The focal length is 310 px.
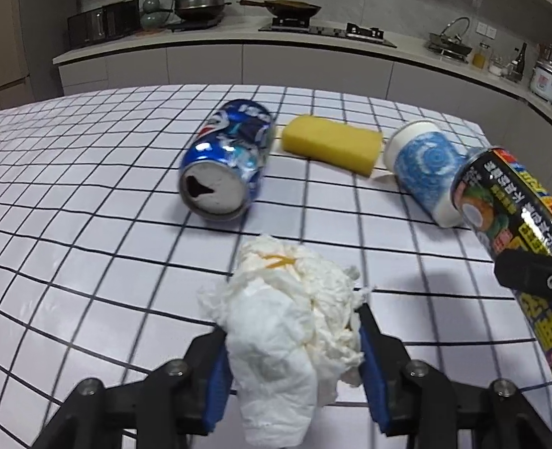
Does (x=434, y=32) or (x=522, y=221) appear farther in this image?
(x=434, y=32)

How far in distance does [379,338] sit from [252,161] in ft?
0.51

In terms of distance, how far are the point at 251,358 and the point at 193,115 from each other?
0.38 metres

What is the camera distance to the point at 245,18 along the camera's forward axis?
5.481ft

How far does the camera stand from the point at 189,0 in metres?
1.38

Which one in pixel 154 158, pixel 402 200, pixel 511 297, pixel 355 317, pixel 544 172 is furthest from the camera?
pixel 544 172

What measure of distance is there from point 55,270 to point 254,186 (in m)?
0.17

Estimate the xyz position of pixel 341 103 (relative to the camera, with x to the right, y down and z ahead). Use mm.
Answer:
(98, -186, 434)

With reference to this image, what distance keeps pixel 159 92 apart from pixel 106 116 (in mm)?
105

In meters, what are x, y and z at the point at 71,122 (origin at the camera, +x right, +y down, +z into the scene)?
(-0.335, -0.167, 0.395)

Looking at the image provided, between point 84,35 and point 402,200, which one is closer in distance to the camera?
point 402,200

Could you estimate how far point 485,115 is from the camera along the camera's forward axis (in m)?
1.37

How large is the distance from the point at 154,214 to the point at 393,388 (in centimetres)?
22.4

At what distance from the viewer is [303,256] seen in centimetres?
11.6

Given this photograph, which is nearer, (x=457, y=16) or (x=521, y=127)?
(x=521, y=127)

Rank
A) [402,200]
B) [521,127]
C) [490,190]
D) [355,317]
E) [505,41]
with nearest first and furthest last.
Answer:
[355,317] → [490,190] → [402,200] → [521,127] → [505,41]

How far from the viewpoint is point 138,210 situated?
24.5cm

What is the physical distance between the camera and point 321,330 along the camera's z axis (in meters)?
0.09

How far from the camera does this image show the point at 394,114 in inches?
16.59

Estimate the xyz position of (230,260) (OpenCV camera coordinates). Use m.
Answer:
(-0.032, 0.024, 0.208)

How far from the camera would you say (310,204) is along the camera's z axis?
0.836 ft

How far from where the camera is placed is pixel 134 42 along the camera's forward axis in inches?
53.90

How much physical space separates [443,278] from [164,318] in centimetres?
19.6
